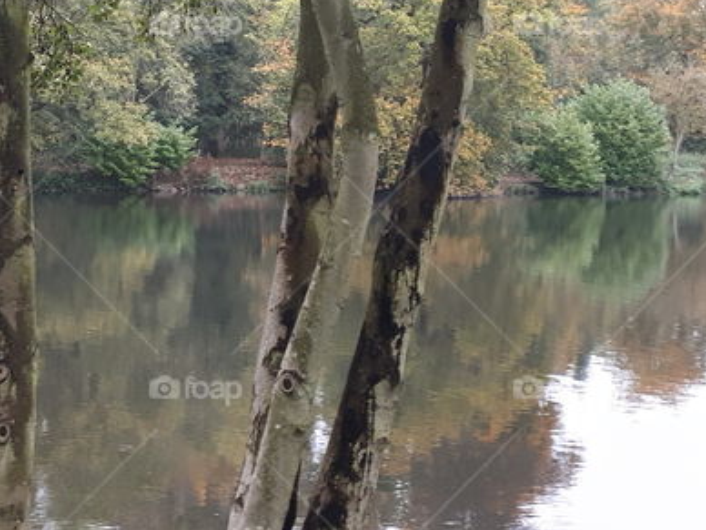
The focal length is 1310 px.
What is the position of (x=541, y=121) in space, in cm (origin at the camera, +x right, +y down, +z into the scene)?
(534, -416, 3841)

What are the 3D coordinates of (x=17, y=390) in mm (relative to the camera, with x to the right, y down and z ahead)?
(-1181, 447, 4555)

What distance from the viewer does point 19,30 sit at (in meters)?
4.47

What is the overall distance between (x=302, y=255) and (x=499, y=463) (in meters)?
6.54

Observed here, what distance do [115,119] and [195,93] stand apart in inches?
257

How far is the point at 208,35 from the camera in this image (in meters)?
35.1

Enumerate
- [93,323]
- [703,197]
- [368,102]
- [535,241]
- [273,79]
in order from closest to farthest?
[368,102], [93,323], [535,241], [273,79], [703,197]

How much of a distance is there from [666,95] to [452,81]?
38965 mm

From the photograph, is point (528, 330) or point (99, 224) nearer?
point (528, 330)

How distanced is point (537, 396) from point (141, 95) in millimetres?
23157

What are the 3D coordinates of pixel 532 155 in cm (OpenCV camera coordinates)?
(527, -329, 3995)

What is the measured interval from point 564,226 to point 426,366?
1712 centimetres

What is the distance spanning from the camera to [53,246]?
79.4 feet

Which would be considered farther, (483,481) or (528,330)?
(528,330)

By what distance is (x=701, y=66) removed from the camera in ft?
138

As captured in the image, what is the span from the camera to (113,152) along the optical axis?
3389 centimetres

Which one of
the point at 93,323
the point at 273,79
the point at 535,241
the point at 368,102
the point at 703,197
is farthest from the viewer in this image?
the point at 703,197

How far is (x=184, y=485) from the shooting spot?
1027 cm

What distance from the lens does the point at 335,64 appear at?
16.2 feet

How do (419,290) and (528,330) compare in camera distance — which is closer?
(419,290)

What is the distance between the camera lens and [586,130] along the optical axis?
40014mm

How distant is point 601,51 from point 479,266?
21.6m

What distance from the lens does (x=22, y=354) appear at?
15.0 ft
